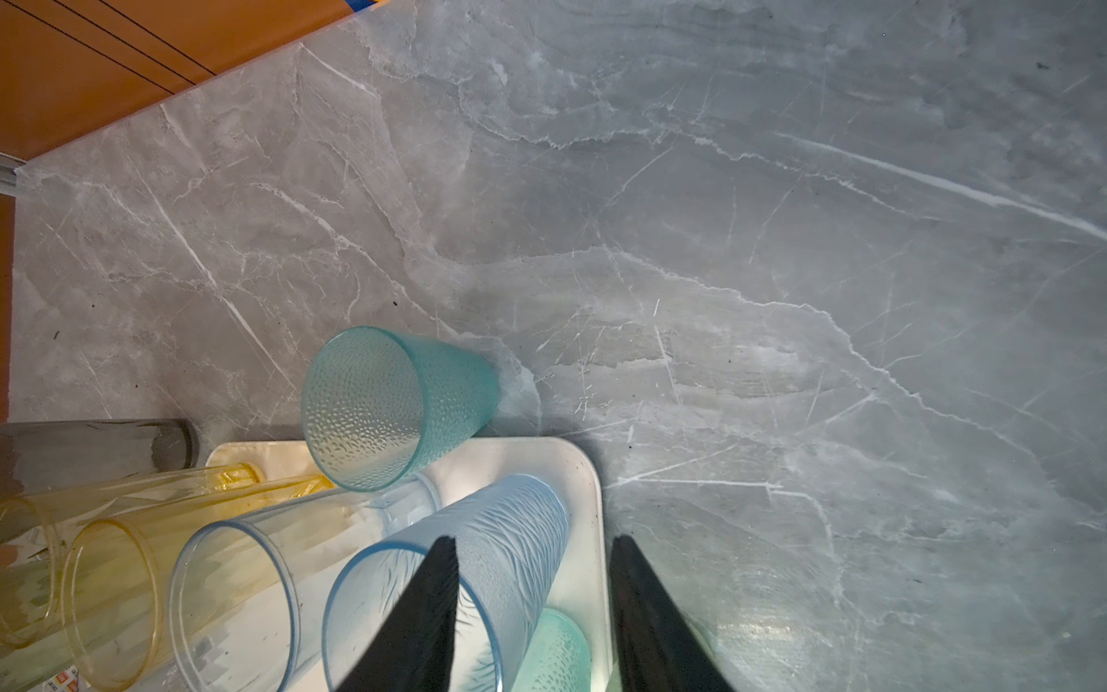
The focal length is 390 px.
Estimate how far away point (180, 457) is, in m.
0.384
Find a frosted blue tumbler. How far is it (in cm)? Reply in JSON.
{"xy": [401, 395], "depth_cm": 19.3}
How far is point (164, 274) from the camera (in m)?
0.430
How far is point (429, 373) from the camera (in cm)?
19.8
